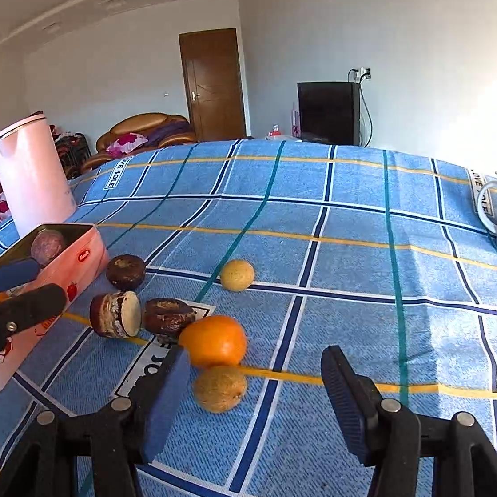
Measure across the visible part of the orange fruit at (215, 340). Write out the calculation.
Real span ≈ 4.0 cm
Edges: (179, 343), (246, 338)
Apparent span = √((246 - 179)² + (343 - 338)²) = 67 px
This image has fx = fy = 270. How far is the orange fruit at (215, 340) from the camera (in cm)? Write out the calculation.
Depth = focal length × real span / apparent span = 270 × 4.0 / 67 = 16.1 cm
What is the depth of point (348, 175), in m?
0.334
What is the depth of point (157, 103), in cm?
334.8
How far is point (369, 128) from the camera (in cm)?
137.2
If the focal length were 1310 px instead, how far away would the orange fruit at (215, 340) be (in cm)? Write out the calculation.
Depth = focal length × real span / apparent span = 1310 × 4.0 / 67 = 78.2 cm
